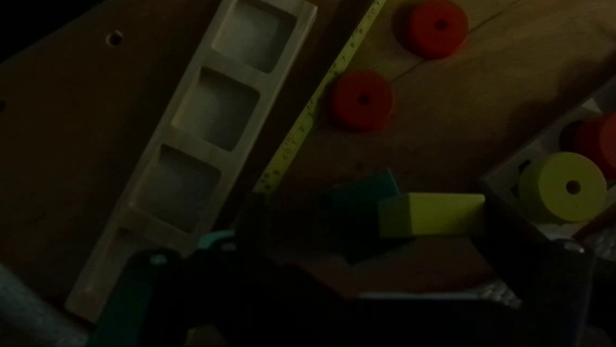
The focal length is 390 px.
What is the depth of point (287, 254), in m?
0.230
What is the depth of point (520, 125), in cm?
24.1
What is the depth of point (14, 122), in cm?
23.9
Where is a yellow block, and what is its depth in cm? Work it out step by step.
Position in the image: (418, 213)
Edges: (378, 216), (483, 212)
Size in the image = √((483 - 378)² + (216 - 212)²) = 105 px
True size ≈ 3.9 cm
Distance = focal length · true size / size in the image = 390 · 3.9 / 105 = 14.5 cm
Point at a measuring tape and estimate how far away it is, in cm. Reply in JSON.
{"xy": [280, 163], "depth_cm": 23.3}
